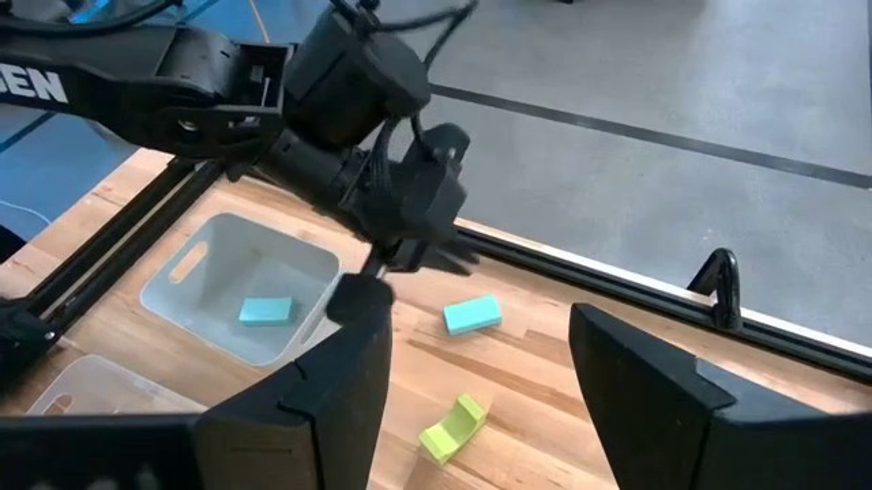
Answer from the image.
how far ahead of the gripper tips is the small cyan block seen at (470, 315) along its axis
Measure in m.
0.339

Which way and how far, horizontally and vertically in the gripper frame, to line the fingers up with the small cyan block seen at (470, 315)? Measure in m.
0.017 right and 0.190 down

